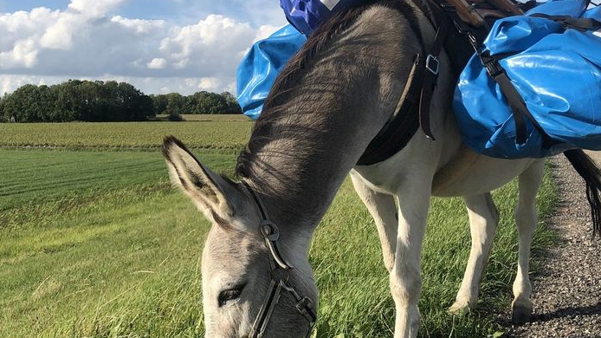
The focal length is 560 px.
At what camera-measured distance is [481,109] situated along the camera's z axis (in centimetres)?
317

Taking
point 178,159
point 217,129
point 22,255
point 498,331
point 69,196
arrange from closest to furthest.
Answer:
point 178,159, point 498,331, point 22,255, point 69,196, point 217,129

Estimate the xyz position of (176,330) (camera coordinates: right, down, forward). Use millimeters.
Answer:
(-838, 1086, 3712)

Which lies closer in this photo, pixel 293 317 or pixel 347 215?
pixel 293 317

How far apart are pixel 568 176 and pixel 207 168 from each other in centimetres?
1449

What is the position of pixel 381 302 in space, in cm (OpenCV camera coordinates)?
(61, 101, 423)

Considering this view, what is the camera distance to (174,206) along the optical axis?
1740 cm

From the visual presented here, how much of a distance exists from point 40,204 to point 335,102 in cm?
1806

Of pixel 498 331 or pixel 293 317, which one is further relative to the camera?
pixel 498 331

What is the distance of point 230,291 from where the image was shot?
2594mm

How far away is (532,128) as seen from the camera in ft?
10.4

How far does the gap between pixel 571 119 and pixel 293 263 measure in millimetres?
1643

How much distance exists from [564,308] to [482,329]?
112 cm

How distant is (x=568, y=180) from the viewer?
541 inches

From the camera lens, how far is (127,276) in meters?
8.20

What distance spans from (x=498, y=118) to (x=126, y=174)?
25.5m

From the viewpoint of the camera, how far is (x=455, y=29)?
12.0ft

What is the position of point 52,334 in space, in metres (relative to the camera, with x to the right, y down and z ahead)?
(-1.62, 1.08, 3.57)

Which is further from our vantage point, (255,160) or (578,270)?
(578,270)

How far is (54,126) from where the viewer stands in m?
69.1

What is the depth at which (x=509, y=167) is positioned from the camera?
14.0ft

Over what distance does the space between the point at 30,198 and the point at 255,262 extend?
63.8ft

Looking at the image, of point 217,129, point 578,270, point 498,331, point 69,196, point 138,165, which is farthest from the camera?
point 217,129
